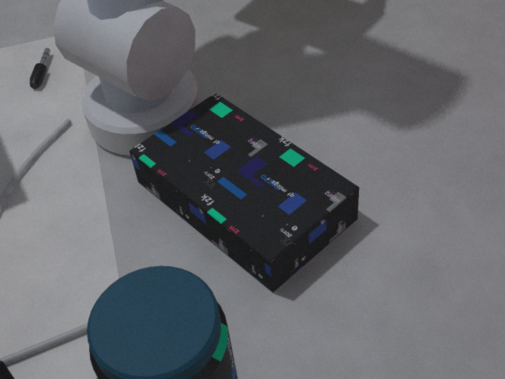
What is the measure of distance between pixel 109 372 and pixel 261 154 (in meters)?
0.261

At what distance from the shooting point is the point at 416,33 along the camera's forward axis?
2.450 ft

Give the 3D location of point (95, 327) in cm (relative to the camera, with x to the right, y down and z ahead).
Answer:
(-8.5, 7.4, 39.2)

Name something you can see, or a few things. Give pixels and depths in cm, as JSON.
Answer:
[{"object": "box", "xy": [246, 189], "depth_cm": 56.8}]

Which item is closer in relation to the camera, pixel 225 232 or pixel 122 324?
pixel 122 324

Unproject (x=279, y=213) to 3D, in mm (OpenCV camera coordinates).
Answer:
(21, 18, 549)

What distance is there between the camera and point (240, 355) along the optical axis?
1.699 ft

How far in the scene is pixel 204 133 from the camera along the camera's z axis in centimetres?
61.3

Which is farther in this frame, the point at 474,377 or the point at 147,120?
the point at 147,120

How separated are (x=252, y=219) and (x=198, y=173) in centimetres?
6.7

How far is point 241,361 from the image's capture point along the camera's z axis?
515 mm

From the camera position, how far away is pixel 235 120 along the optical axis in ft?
2.037

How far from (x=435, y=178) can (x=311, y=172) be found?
0.378 ft

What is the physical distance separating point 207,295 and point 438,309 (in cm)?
20.9

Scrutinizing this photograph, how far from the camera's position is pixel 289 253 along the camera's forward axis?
0.536m

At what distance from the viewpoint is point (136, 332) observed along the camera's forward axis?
38.8 centimetres

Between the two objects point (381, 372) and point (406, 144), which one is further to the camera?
point (406, 144)

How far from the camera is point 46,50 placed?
75.9cm
